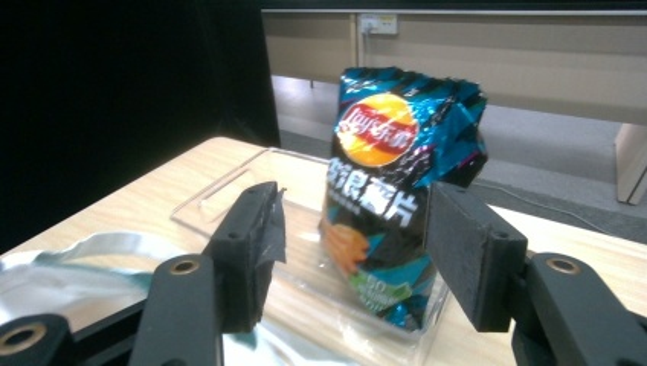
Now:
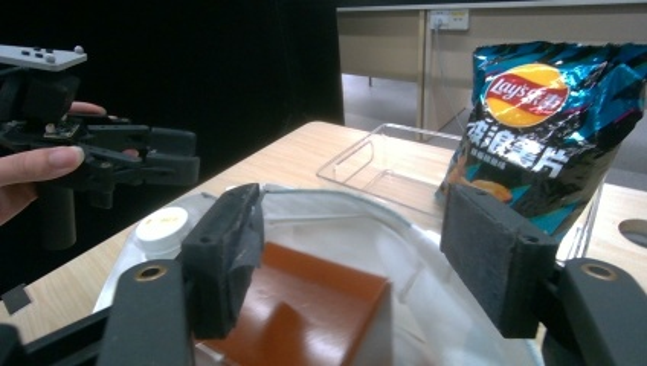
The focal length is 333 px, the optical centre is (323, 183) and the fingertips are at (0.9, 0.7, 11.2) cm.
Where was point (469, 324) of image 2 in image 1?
out of view
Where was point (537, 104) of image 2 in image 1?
[388, 141]
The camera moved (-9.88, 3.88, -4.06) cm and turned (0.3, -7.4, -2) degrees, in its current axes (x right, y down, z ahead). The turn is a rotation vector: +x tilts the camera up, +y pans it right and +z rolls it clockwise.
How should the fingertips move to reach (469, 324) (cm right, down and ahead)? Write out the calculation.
Same point in image 1: out of view, so can't triangulate
Depth: about 18.3 cm
Right of the camera = (x - centre x) * depth / focal length = (469 - 323) * 18.3 / 333 = 8.0 cm
Down from the camera = (y - centre y) * depth / focal length = (324 - 183) * 18.3 / 333 = 7.7 cm
From the fingertips = (right, down, depth) - fingertips = (8.0, 7.7, 18.3) - (0.9, 0.7, 11.2) = (7.1, 7.0, 7.1) cm
If I closed now, would that point be between the fingertips? no
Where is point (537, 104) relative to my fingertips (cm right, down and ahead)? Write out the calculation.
Same point in image 1: (388, 141)
Lens distortion: small
With the camera's turn undone = (388, 141) rotated by (-0.3, 7.4, 2) degrees = (435, 144)
Parallax in x = 435 - 537 = -102 px
Pixels from centre = 435 - 323 = 112 px
Depth = (focal length * move right - pixels from centre * move ahead) / parallax = (333 * (-9.88) - 112 * (-4.06)) / (-102) = (-3290.04 - (-454.72)) / (-102) = -2835.32 / (-102) = 27.8 cm
Right of the camera: about 18.1 cm
Down from the camera: about -6.7 cm
From the fingertips = (right, down, depth) - fingertips = (18.1, -6.7, 27.8) - (0.9, 0.7, 11.2) = (17.2, -7.4, 16.6) cm
If I closed now, would that point be between the fingertips? no
